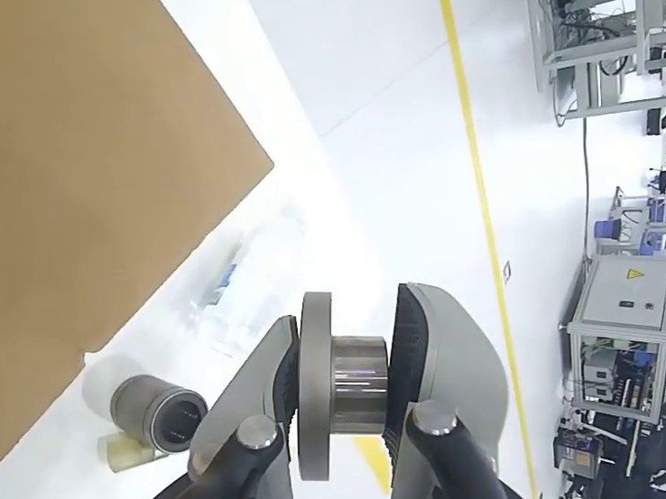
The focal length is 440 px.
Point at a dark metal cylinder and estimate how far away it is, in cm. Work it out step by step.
Position in the image: (152, 411)
Edge pixels: (141, 440), (170, 382)
Size in the image = sqrt((170 - 141)**2 + (440 - 382)**2) = 65 px
Physical size ~ 4.7 cm
Depth = focal length * physical size / size in the image = 440 * 4.7 / 65 = 31.8 cm
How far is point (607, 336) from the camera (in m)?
4.073
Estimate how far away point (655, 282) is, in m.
3.856
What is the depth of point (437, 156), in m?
2.148
